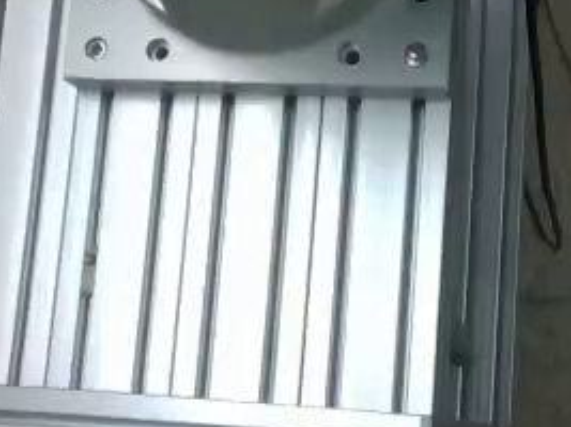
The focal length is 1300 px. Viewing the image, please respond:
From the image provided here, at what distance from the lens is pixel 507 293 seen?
1173 mm

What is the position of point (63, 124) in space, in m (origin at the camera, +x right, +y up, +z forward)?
(-0.105, 0.042, 0.624)

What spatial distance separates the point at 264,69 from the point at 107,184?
94mm

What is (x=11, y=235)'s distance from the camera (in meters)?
0.620

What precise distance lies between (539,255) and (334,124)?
2.510 ft

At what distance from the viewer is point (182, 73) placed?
593mm

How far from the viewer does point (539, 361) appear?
1298mm

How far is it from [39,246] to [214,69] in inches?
4.68

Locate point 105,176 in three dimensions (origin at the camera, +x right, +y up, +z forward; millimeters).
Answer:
(-84, 18, 616)

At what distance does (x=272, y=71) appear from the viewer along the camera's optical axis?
58.5 cm

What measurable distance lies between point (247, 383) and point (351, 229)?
0.273 ft

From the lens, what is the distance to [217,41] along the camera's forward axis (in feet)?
1.917

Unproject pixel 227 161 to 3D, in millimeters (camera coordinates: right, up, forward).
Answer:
(-27, 24, 606)

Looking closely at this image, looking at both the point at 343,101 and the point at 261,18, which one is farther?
the point at 343,101

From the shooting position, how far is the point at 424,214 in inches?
22.91

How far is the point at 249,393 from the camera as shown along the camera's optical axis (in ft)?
1.916

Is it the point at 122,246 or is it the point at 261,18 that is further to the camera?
the point at 122,246

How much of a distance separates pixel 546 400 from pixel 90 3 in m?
0.816

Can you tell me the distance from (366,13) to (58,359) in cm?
21.1

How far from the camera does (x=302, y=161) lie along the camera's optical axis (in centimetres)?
60.0

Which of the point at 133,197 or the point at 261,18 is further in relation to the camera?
the point at 133,197
